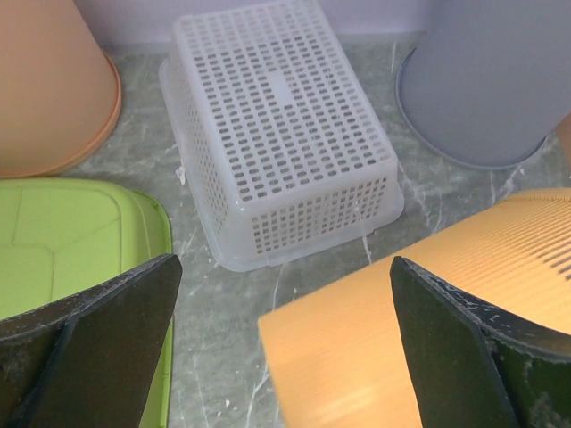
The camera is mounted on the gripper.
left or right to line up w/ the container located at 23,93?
left

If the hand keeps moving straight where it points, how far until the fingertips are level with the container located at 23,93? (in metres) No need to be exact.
0.26 meters

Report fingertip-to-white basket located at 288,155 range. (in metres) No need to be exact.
0.28 meters

